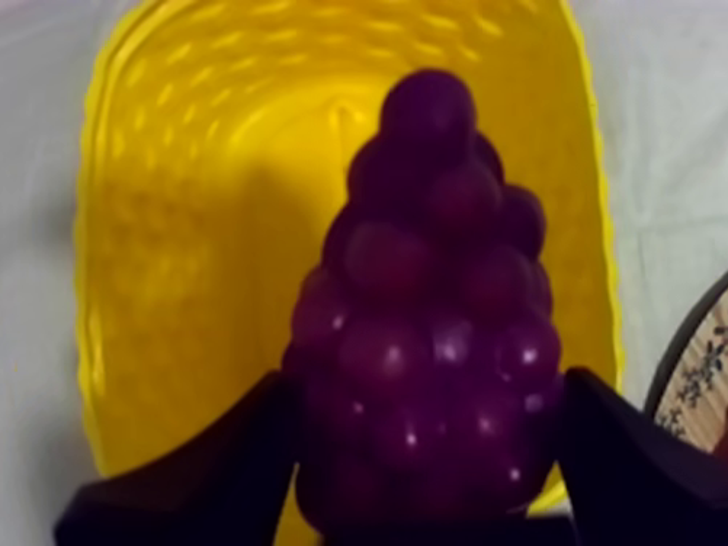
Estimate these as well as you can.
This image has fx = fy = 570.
Between the yellow basket @ column 172, row 218 and point column 721, row 50, the one that lies farther from the camera is point column 721, row 50.
Between point column 345, row 86 and point column 144, row 397, the one that lies farther from the camera is point column 345, row 86.
Between point column 239, row 385 and point column 67, row 48, the one that lies farther from the camera is point column 67, row 48.
The direct distance between the yellow basket @ column 172, row 218 and point column 239, row 385 works out to 3.5 inches.
